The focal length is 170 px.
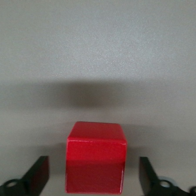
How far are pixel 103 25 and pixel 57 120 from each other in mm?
110

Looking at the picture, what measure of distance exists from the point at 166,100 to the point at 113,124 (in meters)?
0.063

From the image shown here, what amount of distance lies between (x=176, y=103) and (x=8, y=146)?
7.47 inches

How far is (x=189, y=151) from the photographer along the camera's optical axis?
0.190m

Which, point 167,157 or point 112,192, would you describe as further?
point 167,157

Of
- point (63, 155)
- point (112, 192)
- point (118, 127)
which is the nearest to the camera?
point (112, 192)

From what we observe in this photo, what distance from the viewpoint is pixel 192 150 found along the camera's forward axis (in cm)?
19.0

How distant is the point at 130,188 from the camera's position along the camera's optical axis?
197 mm

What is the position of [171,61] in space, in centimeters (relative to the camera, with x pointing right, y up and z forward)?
(7.8, 3.8, 17.6)

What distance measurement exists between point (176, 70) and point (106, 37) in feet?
0.268

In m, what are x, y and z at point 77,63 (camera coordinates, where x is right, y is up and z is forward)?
(-0.021, 0.035, 0.177)

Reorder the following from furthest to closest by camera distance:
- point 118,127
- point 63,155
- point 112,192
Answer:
point 63,155 > point 118,127 > point 112,192

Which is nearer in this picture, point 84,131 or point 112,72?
point 84,131

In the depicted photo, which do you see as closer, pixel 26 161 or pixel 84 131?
pixel 84 131

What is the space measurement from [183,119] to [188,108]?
13mm

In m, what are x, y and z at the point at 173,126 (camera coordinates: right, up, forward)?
(0.084, -0.031, 0.186)

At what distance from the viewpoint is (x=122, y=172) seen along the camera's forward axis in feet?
0.471

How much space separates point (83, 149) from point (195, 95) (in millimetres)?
132

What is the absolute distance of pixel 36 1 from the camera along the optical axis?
168mm

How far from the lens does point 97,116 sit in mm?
185

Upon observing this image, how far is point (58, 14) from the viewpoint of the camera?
17.0cm

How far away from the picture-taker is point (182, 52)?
6.88 inches

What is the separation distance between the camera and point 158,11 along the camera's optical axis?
169 mm
